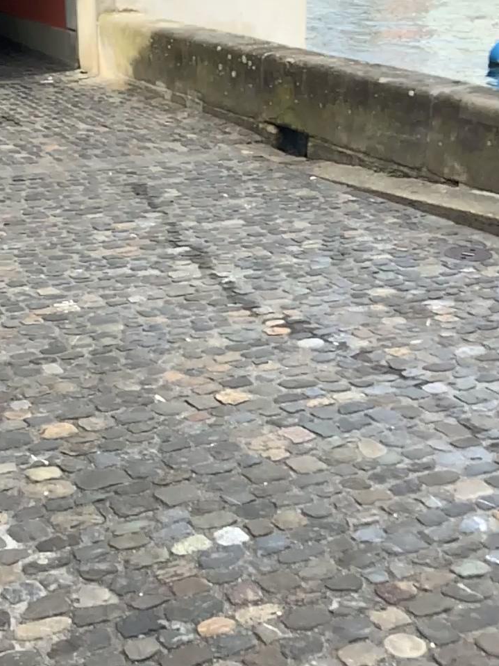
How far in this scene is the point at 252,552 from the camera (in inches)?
107

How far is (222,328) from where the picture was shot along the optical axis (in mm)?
4148

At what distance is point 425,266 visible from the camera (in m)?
5.00

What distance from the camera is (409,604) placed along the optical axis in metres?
2.54

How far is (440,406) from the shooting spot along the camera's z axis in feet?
11.7

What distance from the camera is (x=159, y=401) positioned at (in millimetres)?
3516

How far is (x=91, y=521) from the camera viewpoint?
9.25 ft

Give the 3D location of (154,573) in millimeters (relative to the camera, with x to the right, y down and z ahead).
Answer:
(-225, 568, 2617)

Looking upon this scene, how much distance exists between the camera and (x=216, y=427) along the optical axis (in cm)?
336

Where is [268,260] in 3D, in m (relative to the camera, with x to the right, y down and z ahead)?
(0.09, -0.32, 4.99)

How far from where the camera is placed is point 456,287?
473 centimetres

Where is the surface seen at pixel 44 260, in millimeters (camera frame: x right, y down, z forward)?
(-890, -314, 4792)
